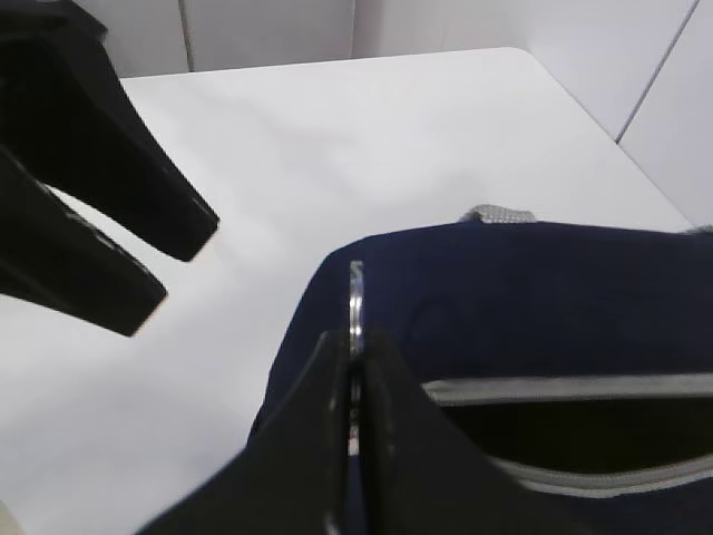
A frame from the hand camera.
Depth of the spot at pixel (284, 22) from the viewer?
[1] 97.6 inches
[2] 44.9 inches
[3] 20.6 inches
=> 2
How far away does the spot at pixel (160, 88) sit from the point where this was shot?
[1] 7.7 inches
[2] 4.4 inches
[3] 23.4 inches
[4] 13.4 inches
=> 3
depth from camera for the spot at pixel (199, 48)
[1] 43.1 inches
[2] 162.6 inches
[3] 22.2 inches
[4] 83.8 inches
=> 1
Is the spot at pixel (163, 52) or is the spot at pixel (44, 349) the farther one from the camera?
[1] the spot at pixel (44, 349)
[2] the spot at pixel (163, 52)
=> 2
What's the distance to the spot at pixel (46, 399) from the camera position?
[1] 14.1 inches
[2] 35.7 inches
[3] 22.5 inches
=> 1
What's the camera depth reading for the spot at pixel (423, 143)?
[1] 22.7 inches
[2] 51.3 inches
[3] 34.2 inches
[4] 15.1 inches
=> 1
Straight-line distance, the spot at pixel (160, 88) to the spot at pixel (284, 22)?
[1] 35.1 inches
[2] 24.5 inches
=> 2
Tell me how far it is between the spot at pixel (199, 48) and the spot at pixel (423, 143).
[1] 13.2 inches
[2] 27.8 inches
=> 2
